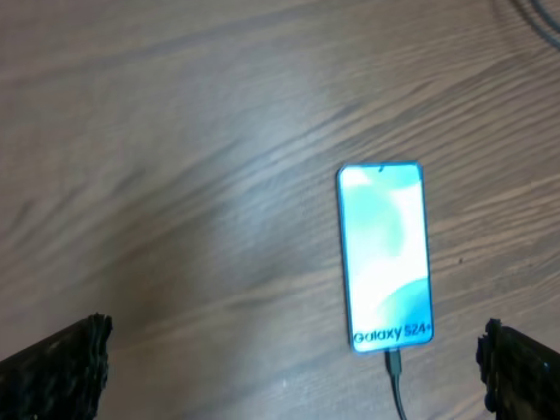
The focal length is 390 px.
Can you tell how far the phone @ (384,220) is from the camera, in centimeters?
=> The depth is 33.3 centimeters.
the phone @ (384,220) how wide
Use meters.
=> Something like 0.075 meters.
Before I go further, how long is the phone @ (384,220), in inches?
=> close to 6.2 inches
